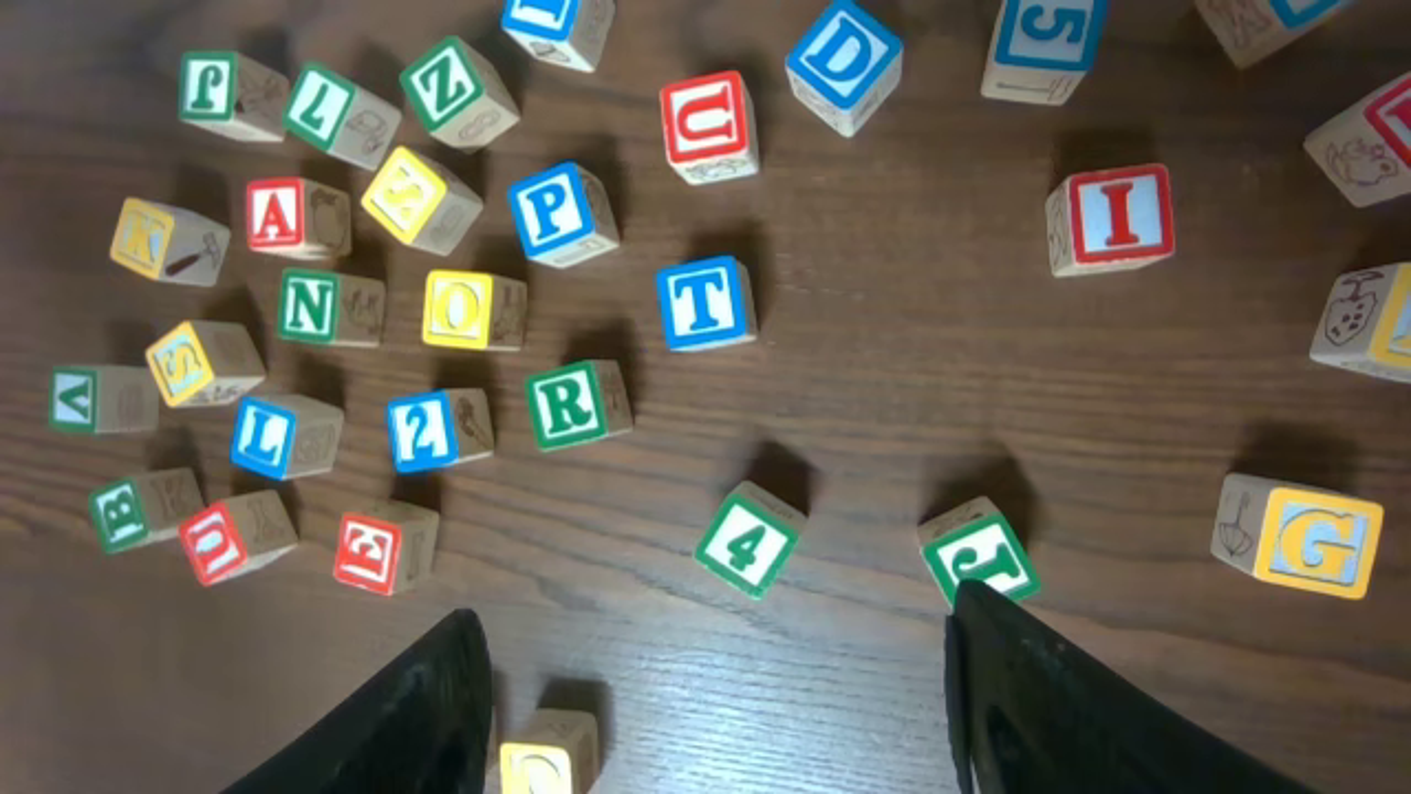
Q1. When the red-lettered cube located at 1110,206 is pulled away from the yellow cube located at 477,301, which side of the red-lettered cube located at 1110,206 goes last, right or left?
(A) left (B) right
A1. A

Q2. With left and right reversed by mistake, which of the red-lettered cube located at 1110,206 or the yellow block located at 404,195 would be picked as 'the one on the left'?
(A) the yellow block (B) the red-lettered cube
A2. B

